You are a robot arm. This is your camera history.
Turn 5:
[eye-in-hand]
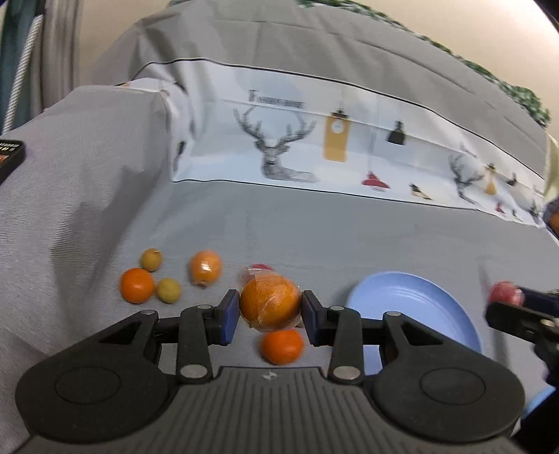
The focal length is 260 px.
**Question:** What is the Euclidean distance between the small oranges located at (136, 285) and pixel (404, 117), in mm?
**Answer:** 696 mm

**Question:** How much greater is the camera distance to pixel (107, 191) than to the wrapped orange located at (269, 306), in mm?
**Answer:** 62 mm

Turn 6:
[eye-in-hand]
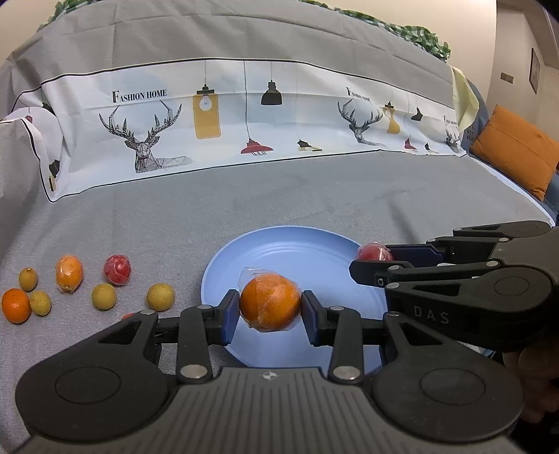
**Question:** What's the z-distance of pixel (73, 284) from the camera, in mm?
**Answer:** 215 mm

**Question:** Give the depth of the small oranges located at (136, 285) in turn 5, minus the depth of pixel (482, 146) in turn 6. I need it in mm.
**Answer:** -812 mm

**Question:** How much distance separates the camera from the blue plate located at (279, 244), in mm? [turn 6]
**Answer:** 316 mm

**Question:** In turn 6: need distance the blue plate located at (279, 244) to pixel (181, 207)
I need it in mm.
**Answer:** 169 mm

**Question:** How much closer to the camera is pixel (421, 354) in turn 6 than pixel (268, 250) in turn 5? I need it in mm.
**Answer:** 300 mm

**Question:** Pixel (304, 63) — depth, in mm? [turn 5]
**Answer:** 516 mm

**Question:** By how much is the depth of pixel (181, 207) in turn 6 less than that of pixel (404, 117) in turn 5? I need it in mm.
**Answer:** 201 mm

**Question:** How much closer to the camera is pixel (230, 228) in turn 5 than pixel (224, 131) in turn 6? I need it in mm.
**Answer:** 209 mm

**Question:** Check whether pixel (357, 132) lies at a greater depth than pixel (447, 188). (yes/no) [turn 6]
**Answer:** Yes

